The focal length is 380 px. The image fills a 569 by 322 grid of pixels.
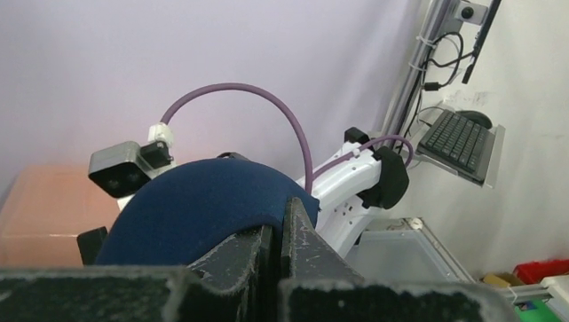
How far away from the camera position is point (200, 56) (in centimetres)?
70.9

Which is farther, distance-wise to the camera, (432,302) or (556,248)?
(556,248)

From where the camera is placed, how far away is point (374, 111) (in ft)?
2.95

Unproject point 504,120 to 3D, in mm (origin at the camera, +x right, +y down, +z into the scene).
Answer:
(775, -144, 1310)

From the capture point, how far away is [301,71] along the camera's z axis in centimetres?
79.0

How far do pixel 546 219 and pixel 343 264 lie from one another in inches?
84.84

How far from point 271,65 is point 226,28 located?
0.370 ft

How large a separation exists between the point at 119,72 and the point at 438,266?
0.90 meters

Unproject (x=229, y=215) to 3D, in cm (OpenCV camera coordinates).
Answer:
(-1.7, 1.6, 11.7)

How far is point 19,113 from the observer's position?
673 millimetres

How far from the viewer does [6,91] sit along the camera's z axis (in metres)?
0.65

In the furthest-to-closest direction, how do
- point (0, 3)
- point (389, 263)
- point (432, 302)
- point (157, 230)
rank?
point (389, 263)
point (0, 3)
point (157, 230)
point (432, 302)

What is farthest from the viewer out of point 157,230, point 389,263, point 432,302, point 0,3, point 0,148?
point 389,263

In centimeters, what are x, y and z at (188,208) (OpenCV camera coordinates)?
(-3.0, 1.5, 12.3)

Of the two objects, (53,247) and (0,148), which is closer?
(53,247)

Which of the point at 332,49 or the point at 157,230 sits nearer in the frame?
the point at 157,230

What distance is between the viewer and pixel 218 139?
2.641ft

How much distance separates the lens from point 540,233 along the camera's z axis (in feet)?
6.10

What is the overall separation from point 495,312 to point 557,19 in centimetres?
143.1

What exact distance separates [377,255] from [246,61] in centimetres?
60.8

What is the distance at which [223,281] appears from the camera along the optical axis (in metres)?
0.07

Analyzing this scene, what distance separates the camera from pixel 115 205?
65.8cm

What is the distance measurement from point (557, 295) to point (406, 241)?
1.336ft
